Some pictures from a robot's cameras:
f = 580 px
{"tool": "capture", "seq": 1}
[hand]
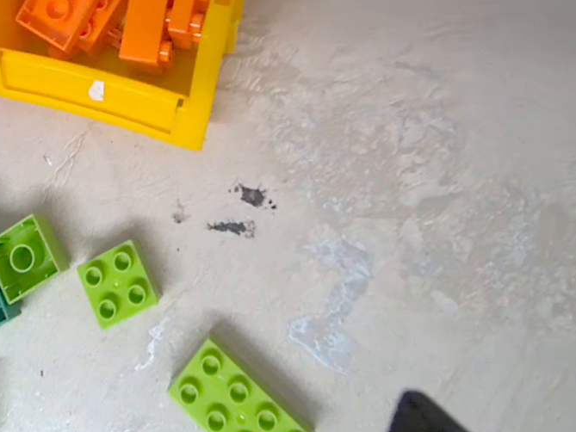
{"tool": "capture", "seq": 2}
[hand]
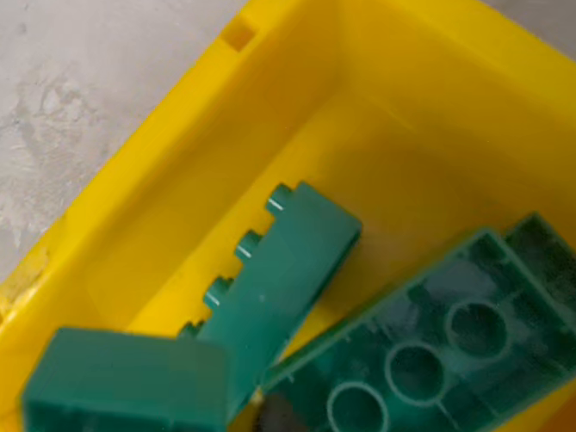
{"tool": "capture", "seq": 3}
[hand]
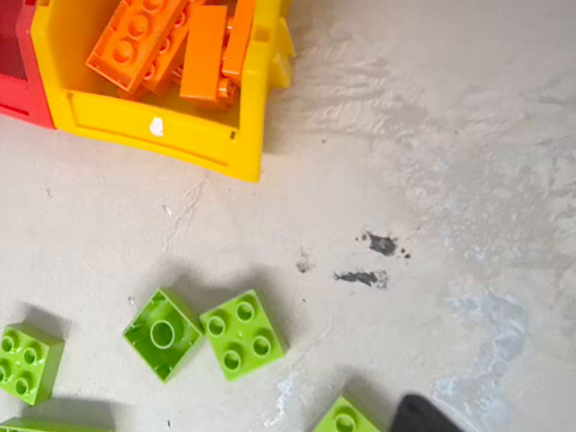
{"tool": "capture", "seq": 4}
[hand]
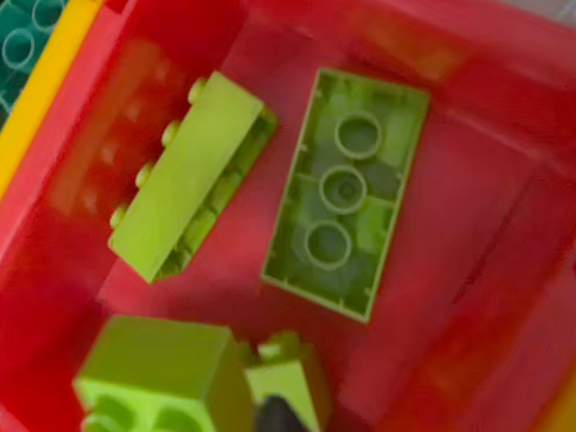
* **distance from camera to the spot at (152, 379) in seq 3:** 13.0in
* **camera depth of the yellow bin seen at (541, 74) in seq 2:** 5.1in
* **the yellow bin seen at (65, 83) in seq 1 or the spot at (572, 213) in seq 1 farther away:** the spot at (572, 213) in seq 1
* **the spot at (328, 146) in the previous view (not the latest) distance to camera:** 12.8in
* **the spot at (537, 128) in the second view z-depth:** 5.4in
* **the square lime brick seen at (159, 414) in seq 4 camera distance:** 5.1in
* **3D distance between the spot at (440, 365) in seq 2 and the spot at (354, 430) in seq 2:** 0.9in
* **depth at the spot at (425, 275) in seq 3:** 12.5in
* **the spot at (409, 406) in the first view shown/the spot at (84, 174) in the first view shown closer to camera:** the spot at (409, 406) in the first view shown
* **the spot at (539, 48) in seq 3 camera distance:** 12.4in
